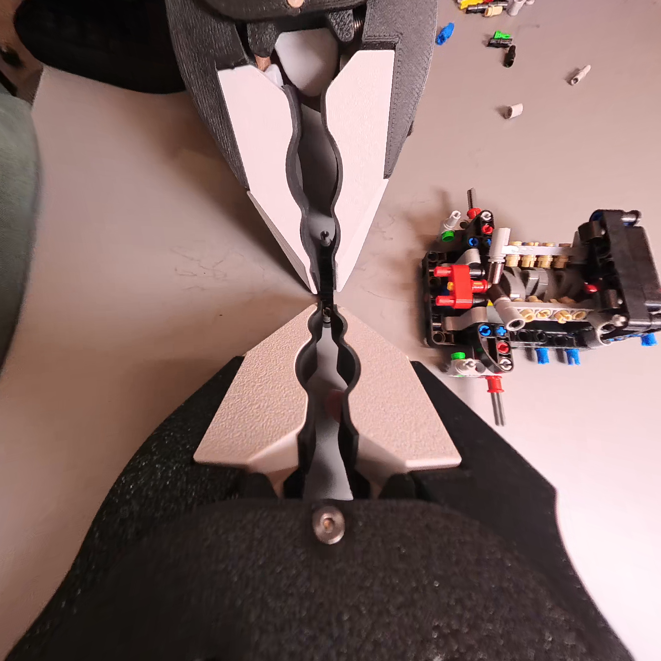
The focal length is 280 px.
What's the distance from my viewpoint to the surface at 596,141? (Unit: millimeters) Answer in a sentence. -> From the viewpoint of this photo, the surface at 596,141 is 189 mm away.
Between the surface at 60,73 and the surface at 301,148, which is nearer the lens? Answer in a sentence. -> Measured from the camera, the closer of the surface at 301,148 and the surface at 60,73 is the surface at 301,148.
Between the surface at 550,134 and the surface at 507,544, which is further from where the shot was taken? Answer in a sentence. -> Checking the surface at 507,544 against the surface at 550,134, the farther from the camera turns out to be the surface at 550,134.
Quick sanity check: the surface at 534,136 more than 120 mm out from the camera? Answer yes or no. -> yes
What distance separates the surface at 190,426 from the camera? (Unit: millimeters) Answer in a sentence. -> The surface at 190,426 lies at roughly 72 mm from the camera.
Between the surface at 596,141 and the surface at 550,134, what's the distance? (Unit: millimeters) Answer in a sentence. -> In the real scene, the surface at 596,141 and the surface at 550,134 are separated by 30 mm, point to point.
